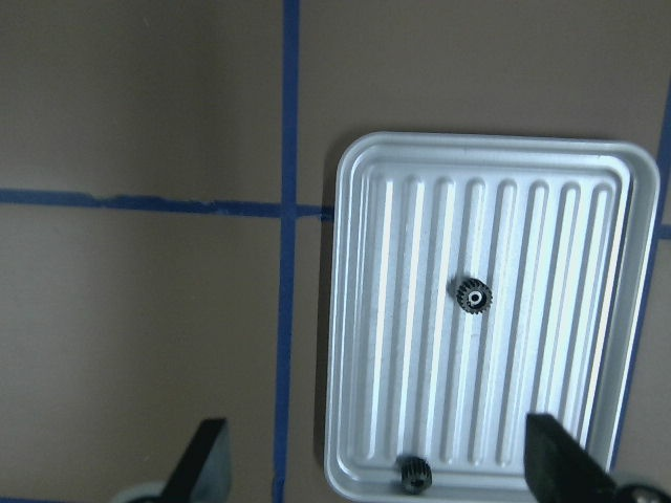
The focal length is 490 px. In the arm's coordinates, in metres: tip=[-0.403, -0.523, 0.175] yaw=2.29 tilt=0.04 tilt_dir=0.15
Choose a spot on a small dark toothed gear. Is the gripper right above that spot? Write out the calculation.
Small dark toothed gear: at (474, 293)
Where the gripper would land: (361, 299)
Error right in the picture ~ 0.075 m
Error up in the picture ~ 0.005 m
Picture right, in the arm's axes = (cos(yaw), sin(yaw)) = (cos(2.29), sin(2.29)) = (-0.659, 0.752)
Picture up, in the arm's axes = (-sin(yaw), cos(yaw)) = (-0.752, -0.659)
Move = error right * picture right + error up * picture up = 0.075 * (-0.659, 0.752) + 0.005 * (-0.752, -0.659) = (-0.053, 0.053) m
New position = tip + move = (-0.403, -0.523) + (-0.053, 0.053) = (-0.456, -0.470) m
Length of the move = sqrt((-0.053)**2 + 0.053**2) = 0.075 m
Lined up (within 0.02 m)? 0.075 >= 0.02, so no
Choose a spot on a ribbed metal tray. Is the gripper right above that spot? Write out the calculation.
Ribbed metal tray: at (541, 219)
Where the gripper would land: (361, 299)
Error right in the picture ~ 0.117 m
Error up in the picture ~ 0.053 m
Picture right, in the arm's axes = (cos(yaw), sin(yaw)) = (cos(2.29), sin(2.29)) = (-0.659, 0.752)
Picture up, in the arm's axes = (-sin(yaw), cos(yaw)) = (-0.752, -0.659)
Move = error right * picture right + error up * picture up = 0.117 * (-0.659, 0.752) + 0.053 * (-0.752, -0.659) = (-0.117, 0.053) m
New position = tip + move = (-0.403, -0.523) + (-0.117, 0.053) = (-0.520, -0.470) m
Length of the move = sqrt((-0.117)**2 + 0.053**2) = 0.128 m
Lined up (within 0.02 m)? 0.128 >= 0.02, so no
